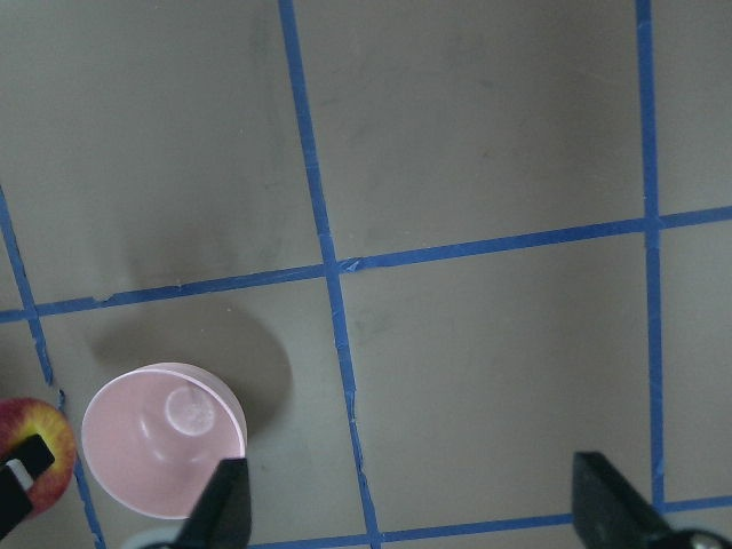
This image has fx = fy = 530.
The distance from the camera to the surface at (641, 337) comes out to 40.2cm.
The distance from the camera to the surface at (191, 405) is 43.5cm.
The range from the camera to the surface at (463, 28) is 35.7cm.
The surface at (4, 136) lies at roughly 39.0cm from the camera.
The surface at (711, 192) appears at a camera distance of 37.5cm.
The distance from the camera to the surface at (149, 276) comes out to 41.0cm.
